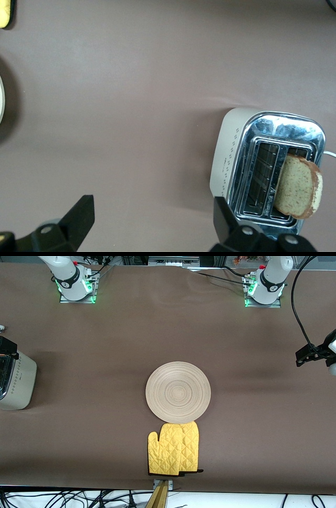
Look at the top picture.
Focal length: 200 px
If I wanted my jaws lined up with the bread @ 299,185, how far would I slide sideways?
23.5 centimetres right
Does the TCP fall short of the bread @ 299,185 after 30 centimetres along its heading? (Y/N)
N
